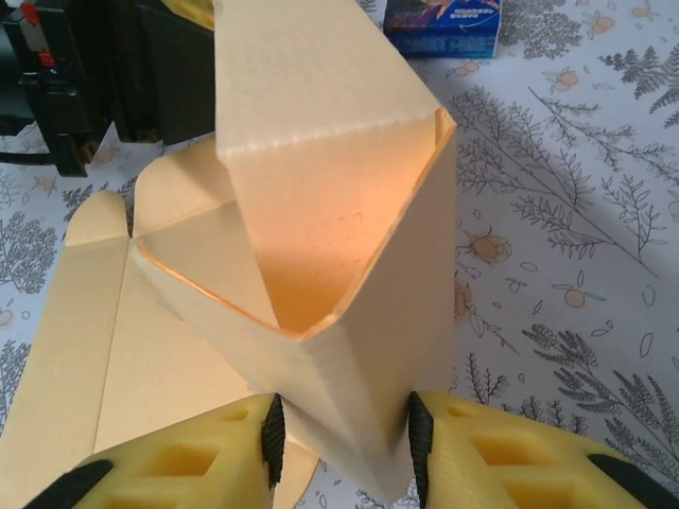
1. camera to the surface at [645, 64] distance pls
Measure in millimetres. Digits only.
259
2. Work out how far the surface at [466, 54] is from the camera's viewpoint. Measure in millimetres. Digits only.
277
3. Is the distance from the camera to the surface at [644, 63] greater than the distance to the surface at [553, 225]?
Yep.
4. Depth estimate for the surface at [228, 232], please. Measure in millimetres. Digits only.
241
5. Report the depth value at the surface at [218, 173]. Measure in millimetres. Digits only.
241
6. Quick one: depth of the surface at [519, 135], in millimetres? Digits only.
249
7. If I drew a straight line from the surface at [228, 232] to the surface at [466, 54], how long would it be, in millimetres? Digits only.
197
